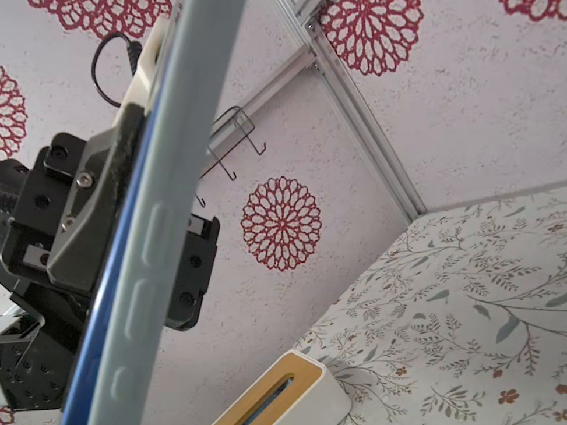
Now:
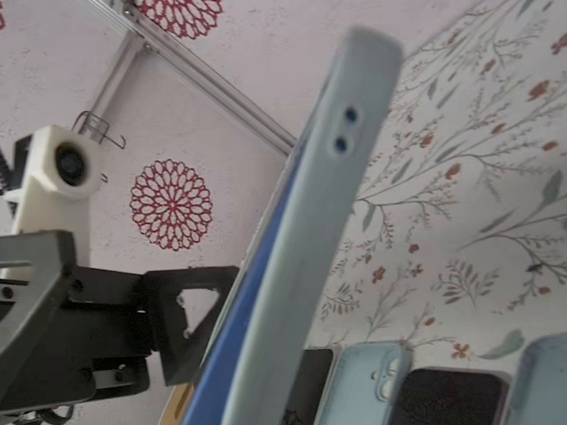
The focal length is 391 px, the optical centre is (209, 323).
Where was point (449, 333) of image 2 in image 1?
out of view
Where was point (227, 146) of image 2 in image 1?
[354, 188]
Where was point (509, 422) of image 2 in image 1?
out of view
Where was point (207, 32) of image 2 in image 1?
[382, 74]
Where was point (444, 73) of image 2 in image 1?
out of view
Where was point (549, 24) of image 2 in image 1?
out of view
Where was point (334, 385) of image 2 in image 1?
out of view
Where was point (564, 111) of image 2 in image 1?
out of view
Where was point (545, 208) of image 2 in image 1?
out of view
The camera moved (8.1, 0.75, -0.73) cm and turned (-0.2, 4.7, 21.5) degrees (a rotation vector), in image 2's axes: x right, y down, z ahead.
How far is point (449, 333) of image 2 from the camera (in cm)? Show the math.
Match in image 1: out of view, so can't triangulate
Depth: about 28.6 cm
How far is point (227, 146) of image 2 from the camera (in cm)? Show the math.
Match in image 1: (354, 188)
Lens distortion: small, but non-square pixels can throw off triangulation
Depth: about 84.2 cm
